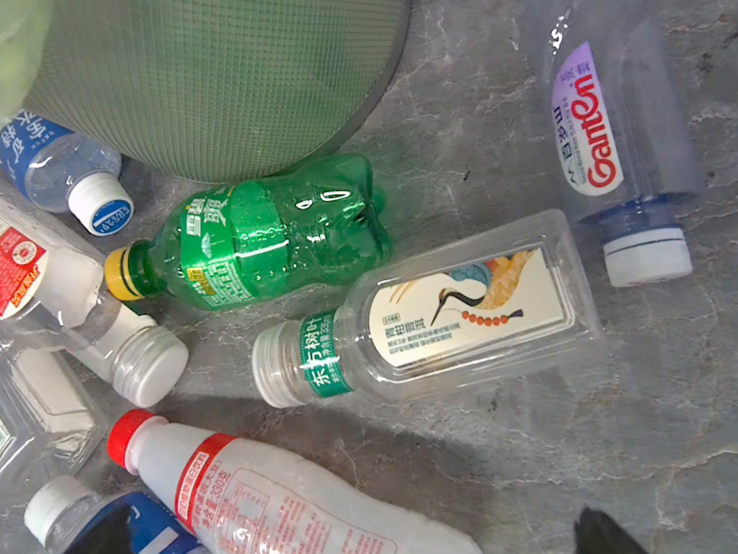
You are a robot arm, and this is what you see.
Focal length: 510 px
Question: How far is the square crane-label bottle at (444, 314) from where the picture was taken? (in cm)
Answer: The camera is separated from the square crane-label bottle at (444, 314) by 21.6 cm.

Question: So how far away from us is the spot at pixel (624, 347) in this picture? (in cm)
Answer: The distance between the lens and the spot at pixel (624, 347) is 25.5 cm.

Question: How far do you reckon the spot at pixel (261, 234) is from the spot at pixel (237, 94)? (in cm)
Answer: Between the spot at pixel (261, 234) and the spot at pixel (237, 94), the distance is 6.2 cm.

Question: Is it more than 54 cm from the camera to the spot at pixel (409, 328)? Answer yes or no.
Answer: no

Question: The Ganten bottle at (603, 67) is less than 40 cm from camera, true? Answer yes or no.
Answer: yes

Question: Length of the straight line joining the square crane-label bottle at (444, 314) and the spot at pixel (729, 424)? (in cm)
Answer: The distance of the square crane-label bottle at (444, 314) from the spot at pixel (729, 424) is about 14.1 cm.

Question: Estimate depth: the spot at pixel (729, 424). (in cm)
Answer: The spot at pixel (729, 424) is at a depth of 24.1 cm.

